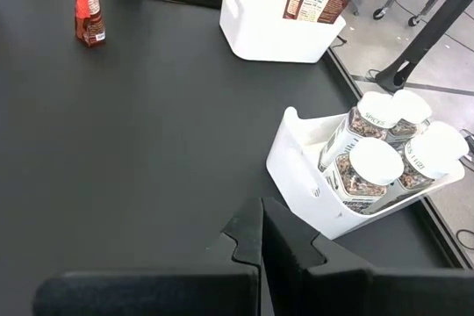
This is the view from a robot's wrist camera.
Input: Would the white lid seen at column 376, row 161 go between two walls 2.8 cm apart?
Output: no
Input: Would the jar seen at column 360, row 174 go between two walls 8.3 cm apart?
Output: yes
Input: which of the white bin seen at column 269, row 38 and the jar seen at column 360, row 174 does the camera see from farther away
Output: the white bin
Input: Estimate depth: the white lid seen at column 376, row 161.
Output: 24.9 cm
